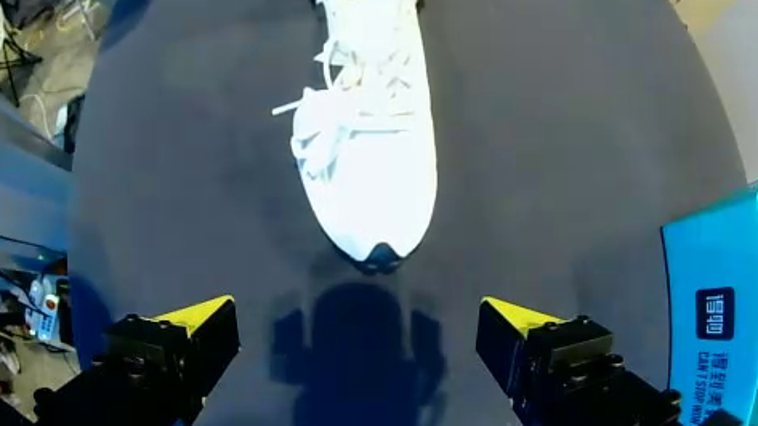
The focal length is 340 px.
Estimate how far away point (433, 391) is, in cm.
22.9
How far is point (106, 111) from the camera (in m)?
0.298
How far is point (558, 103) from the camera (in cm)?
30.0
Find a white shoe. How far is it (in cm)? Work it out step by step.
Pixel: (362, 148)
Opposite edges: (303, 95), (426, 82)
Size in pixels = √((426 - 303)² + (95 - 82)²) = 124 px
Physical size ≈ 8.2 cm
Distance = focal length · physical size / size in pixels = 340 · 8.2 / 124 = 22.5 cm
